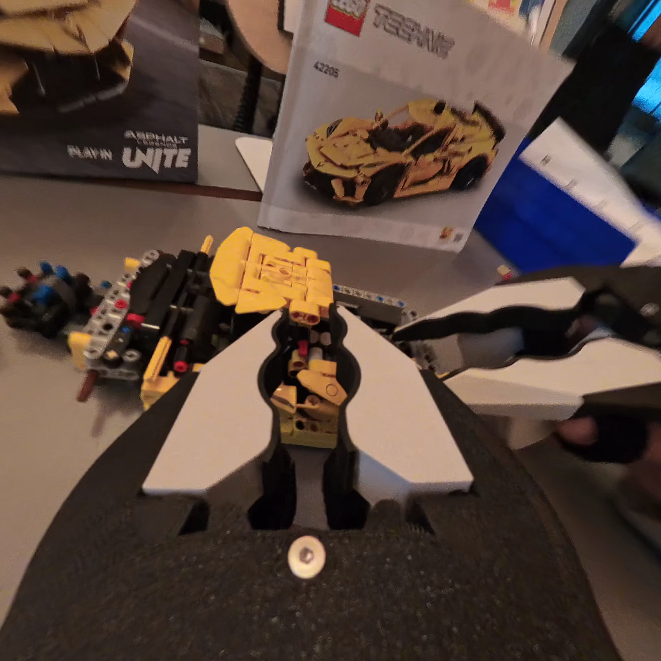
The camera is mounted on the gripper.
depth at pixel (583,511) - 8.7 inches
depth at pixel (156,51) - 9.1 inches
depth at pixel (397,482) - 2.6 inches
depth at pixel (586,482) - 9.5 inches
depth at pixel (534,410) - 5.5 inches
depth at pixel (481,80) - 11.2 inches
